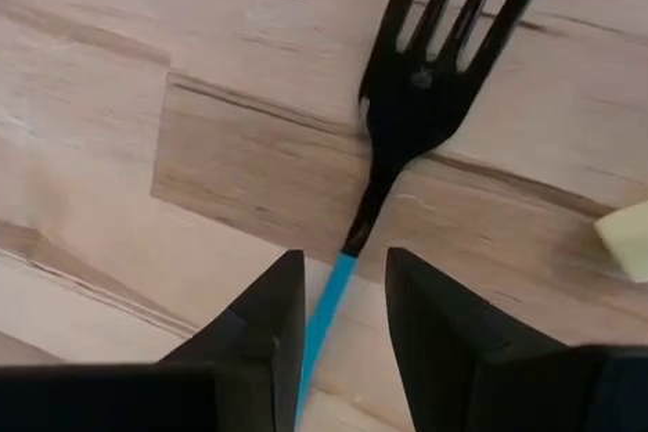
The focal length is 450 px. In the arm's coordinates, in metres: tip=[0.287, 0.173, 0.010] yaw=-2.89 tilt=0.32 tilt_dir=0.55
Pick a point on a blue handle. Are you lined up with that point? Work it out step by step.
Blue handle: at (330, 299)
Going straight down, the gripper lands at: (356, 230)
Gap right in the picture ≈ -0.006 m
Gap up in the picture ≈ -0.025 m
Picture right, in the arm's axes = (cos(yaw), sin(yaw)) = (cos(-2.89), sin(-2.89)) = (-0.969, -0.249)
Picture up, in the arm's axes = (-sin(yaw), cos(yaw)) = (0.249, -0.969)
Move = gap right × picture right + gap up × picture up = -0.006 × (-0.969, -0.249) + (-0.025) × (0.249, -0.969) = (0.000, 0.026) m
Goal = tip + move = (0.287, 0.173) + (0.000, 0.026) = (0.287, 0.199) m
Length of the move = √(0.000² + 0.026²) = 0.026 m
Lined up (within 0.02 m)? 0.026 ≥ 0.02, so no
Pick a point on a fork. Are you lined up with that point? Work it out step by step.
Fork: at (420, 90)
Going straight down, the gripper lands at: (356, 230)
Gap right in the picture ≈ 0.012 m
Gap up in the picture ≈ 0.039 m
Picture right, in the arm's axes = (cos(yaw), sin(yaw)) = (cos(-2.89), sin(-2.89)) = (-0.969, -0.249)
Picture up, in the arm's axes = (-sin(yaw), cos(yaw)) = (0.249, -0.969)
Move = gap right × picture right + gap up × picture up = 0.012 × (-0.969, -0.249) + 0.039 × (0.249, -0.969) = (-0.002, -0.041) m
Goal = tip + move = (0.287, 0.173) + (-0.002, -0.041) = (0.285, 0.132) m
Length of the move = √((-0.002)² + (-0.041)²) = 0.041 m
Lined up (within 0.02 m)? 0.041 ≥ 0.02, so no
